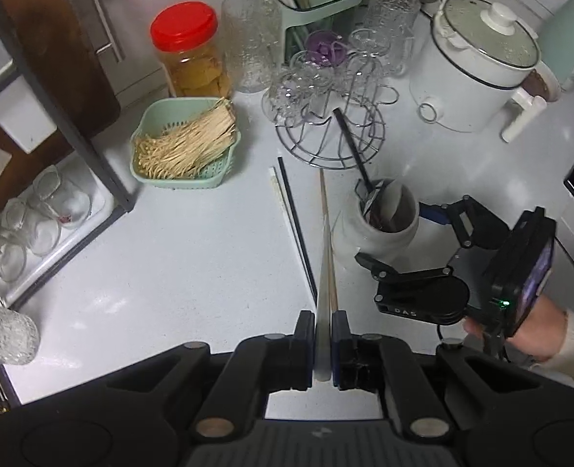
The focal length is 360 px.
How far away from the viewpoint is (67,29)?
0.321 metres

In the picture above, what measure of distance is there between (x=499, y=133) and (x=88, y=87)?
26.21 inches

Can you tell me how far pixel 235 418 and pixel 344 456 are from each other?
0.022 metres

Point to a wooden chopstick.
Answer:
[327,225]

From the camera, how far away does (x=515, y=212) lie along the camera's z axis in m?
0.523

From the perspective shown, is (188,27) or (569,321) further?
(188,27)

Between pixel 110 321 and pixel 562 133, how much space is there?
88.9 centimetres

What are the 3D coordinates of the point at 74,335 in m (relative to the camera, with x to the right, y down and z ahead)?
(-0.297, 0.137, 0.434)

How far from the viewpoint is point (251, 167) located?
529 mm

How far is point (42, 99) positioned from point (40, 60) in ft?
0.392

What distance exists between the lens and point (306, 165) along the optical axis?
533 millimetres

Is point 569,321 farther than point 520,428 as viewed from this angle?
Yes

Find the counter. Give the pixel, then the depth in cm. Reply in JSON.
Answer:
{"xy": [153, 269], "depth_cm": 47.1}

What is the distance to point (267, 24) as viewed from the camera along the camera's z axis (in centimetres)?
45.4

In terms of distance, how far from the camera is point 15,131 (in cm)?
27.4

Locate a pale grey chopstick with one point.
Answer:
(323,279)

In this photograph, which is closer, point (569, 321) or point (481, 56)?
point (569, 321)

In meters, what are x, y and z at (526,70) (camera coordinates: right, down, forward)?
(0.333, -0.236, 0.405)

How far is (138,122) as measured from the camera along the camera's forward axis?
1.805 ft

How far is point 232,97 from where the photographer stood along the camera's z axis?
574 millimetres
